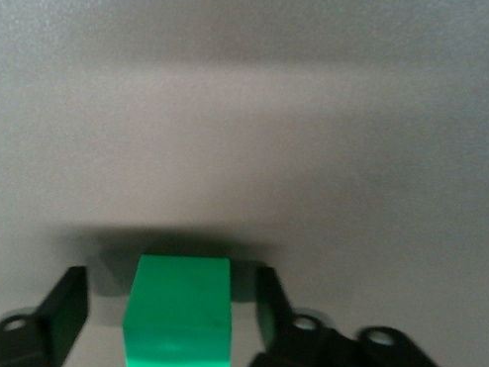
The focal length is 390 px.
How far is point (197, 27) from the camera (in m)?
0.117
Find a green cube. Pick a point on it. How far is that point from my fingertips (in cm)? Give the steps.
Where the fingertips would meet: at (172, 299), depth: about 16.4 cm
Green cube: at (176, 323), depth: about 11.7 cm
Ahead = object depth - fingertip depth = 11.7 - 16.4 = -4.7 cm
Right of the fingertips: about 0.4 cm
Down from the fingertips: about -1.0 cm
Distance = sqrt(ahead^2 + right^2 + down^2) = sqrt((-4.7)^2 + 0.4^2 + (-1.0)^2) = 4.8 cm
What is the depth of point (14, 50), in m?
0.124
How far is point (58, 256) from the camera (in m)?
0.155
